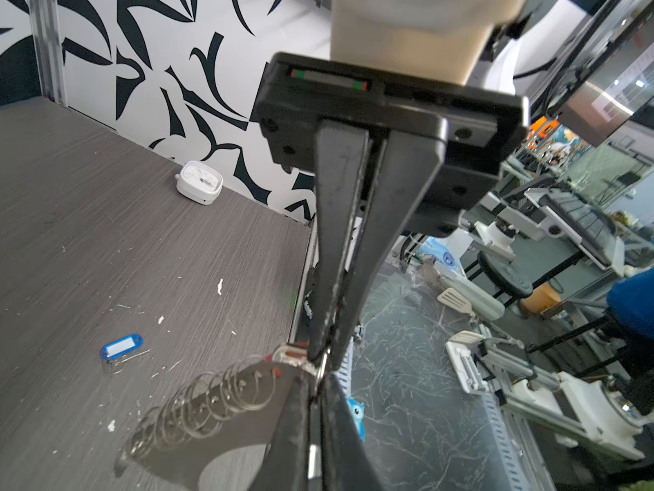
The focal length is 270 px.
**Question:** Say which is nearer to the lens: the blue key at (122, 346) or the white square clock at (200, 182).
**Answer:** The blue key

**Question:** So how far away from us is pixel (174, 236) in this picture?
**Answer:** 0.533 m

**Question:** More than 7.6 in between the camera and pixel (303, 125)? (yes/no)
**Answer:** No

